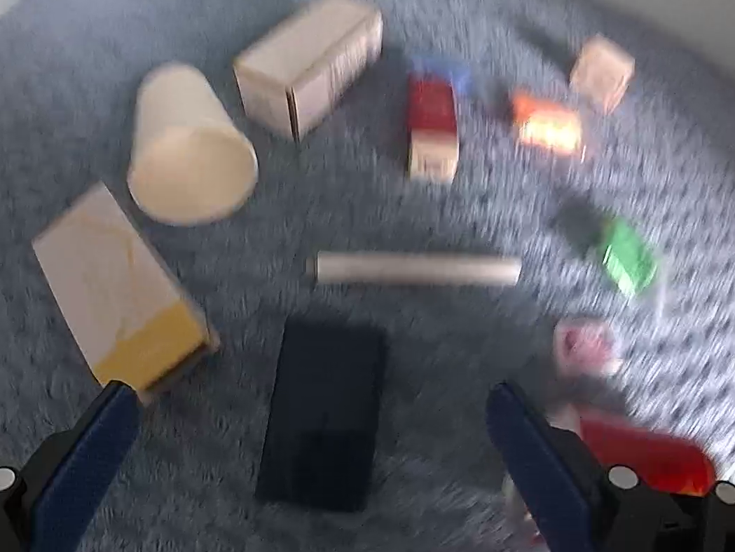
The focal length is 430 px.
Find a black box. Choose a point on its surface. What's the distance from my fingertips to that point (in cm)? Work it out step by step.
Where the fingertips would meet: at (312, 386), depth ≈ 13.1 cm
Black box: at (321, 414), depth ≈ 18.0 cm
Forward = object depth − fingertip depth = 18.0 − 13.1 = 4.9 cm
Right of the fingertips ≈ 0.4 cm
Down from the fingertips ≈ 2.6 cm
Distance = √(forward² + right² + down²) = √(4.9² + 0.4² + 2.6²) = 5.6 cm
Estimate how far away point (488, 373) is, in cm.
19.7
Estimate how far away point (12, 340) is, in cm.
21.8
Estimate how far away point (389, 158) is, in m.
0.251
